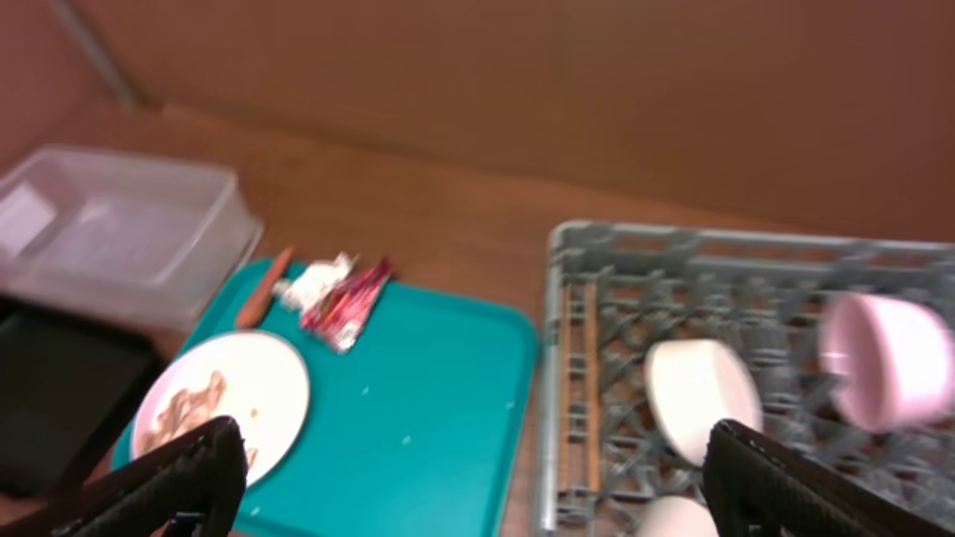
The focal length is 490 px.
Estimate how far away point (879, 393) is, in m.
0.394
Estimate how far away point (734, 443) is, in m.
0.085
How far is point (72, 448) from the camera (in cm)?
51.9
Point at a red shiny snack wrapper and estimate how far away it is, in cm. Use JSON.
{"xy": [336, 319], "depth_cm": 58.3}
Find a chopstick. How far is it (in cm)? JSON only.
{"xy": [591, 345], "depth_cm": 54.3}
